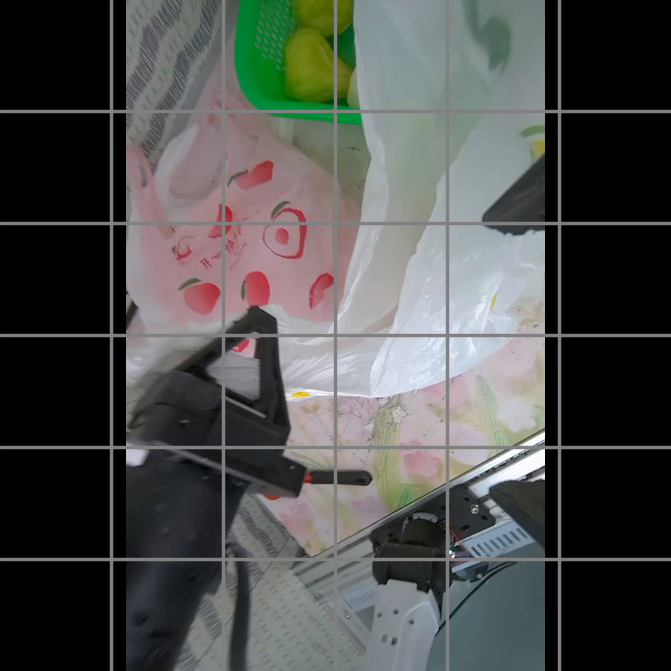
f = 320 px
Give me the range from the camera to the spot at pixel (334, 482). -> around 54.0 centimeters
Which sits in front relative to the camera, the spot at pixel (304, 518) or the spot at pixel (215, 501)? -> the spot at pixel (215, 501)
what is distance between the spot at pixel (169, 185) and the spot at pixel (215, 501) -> around 57.2 centimeters
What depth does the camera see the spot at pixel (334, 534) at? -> around 57.5 centimeters
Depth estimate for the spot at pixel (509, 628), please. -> around 47.8 centimeters
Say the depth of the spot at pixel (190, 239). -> around 49.3 centimeters
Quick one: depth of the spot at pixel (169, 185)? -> around 54.7 centimeters
